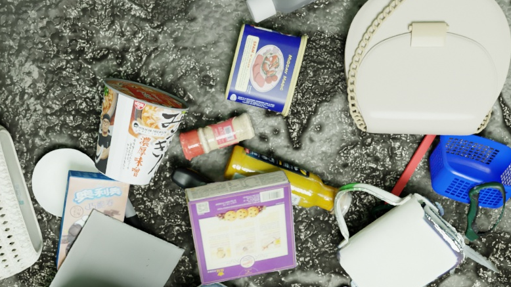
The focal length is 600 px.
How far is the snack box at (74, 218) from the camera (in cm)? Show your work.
Endpoints: (72, 170), (57, 268)
Physical size ≈ 14.6 cm
Size in pixels = sqrt((72 - 57)^2 + (268 - 170)^2) = 99 px
Depth = focal length * physical size / size in pixels = 600 * 14.6 / 99 = 88.5 cm
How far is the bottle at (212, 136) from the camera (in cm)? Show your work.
Endpoints: (181, 147), (252, 124)
Physical size ≈ 10.9 cm
Size in pixels = sqrt((252 - 181)^2 + (147 - 124)^2) = 75 px
Depth = focal length * physical size / size in pixels = 600 * 10.9 / 75 = 87.2 cm
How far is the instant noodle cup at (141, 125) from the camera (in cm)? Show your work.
Endpoints: (149, 86), (120, 181)
Physical size ≈ 14.1 cm
Size in pixels = sqrt((149 - 120)^2 + (181 - 86)^2) = 99 px
Depth = focal length * physical size / size in pixels = 600 * 14.1 / 99 = 85.5 cm
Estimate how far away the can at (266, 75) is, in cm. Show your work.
Endpoints: (275, 30), (255, 106)
Physical size ≈ 11.2 cm
Size in pixels = sqrt((275 - 255)^2 + (106 - 30)^2) = 79 px
Depth = focal length * physical size / size in pixels = 600 * 11.2 / 79 = 85.1 cm
